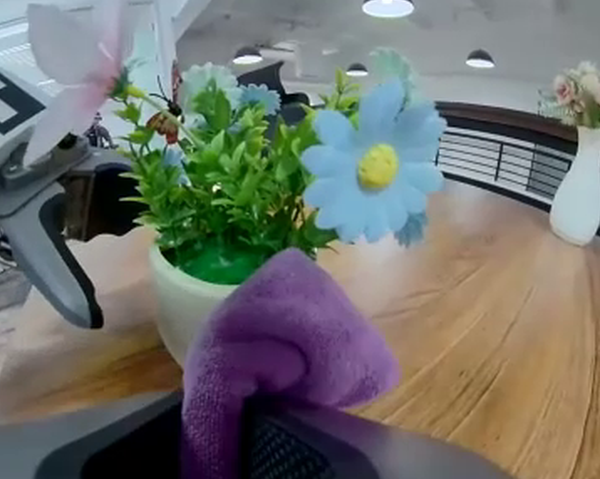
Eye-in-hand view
(1) Report the depth value at the surface at x=99, y=362. Reply in plain English.
Solution: The surface at x=99, y=362 has a depth from the camera of 5.1 inches.
(2) What is the depth value of the surface at x=423, y=312? Reply in plain English.
Solution: From the viewpoint of this photo, the surface at x=423, y=312 is 8.7 inches away.
(3) From the camera, how far is the surface at x=89, y=340? Reply in plain English.
Solution: The camera's distance to the surface at x=89, y=340 comes out to 5.7 inches.
(4) The surface at x=384, y=277 and the surface at x=44, y=369: which of them is farther from the lens? Reply in plain English.
Solution: Of the surface at x=384, y=277 and the surface at x=44, y=369, the one with the larger depth is the surface at x=384, y=277.
